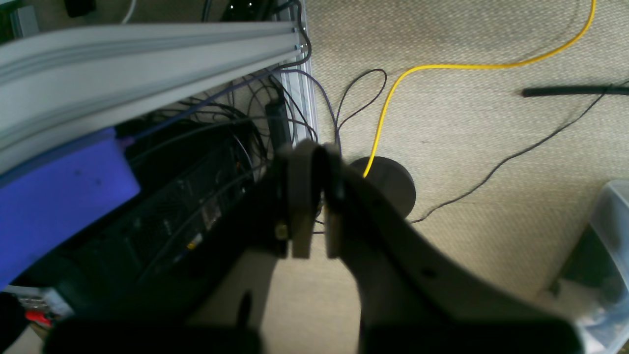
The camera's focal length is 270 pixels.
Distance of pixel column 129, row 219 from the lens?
41.3 cm
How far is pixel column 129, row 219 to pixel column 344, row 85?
49.5 cm
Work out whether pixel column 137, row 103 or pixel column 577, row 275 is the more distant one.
Pixel column 577, row 275
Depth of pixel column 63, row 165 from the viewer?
13.9 cm
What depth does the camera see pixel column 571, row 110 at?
54.3 cm
